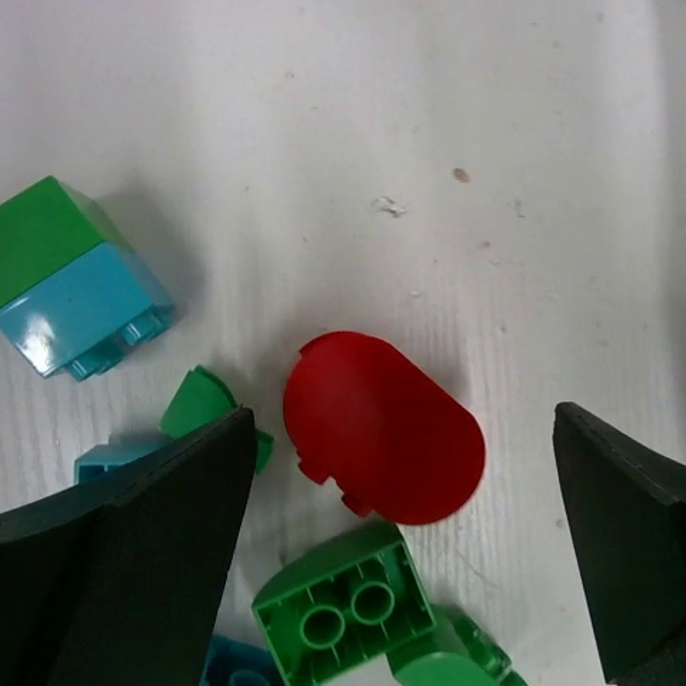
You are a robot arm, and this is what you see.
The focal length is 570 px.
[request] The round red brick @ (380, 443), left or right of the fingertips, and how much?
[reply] 7 mm to the left
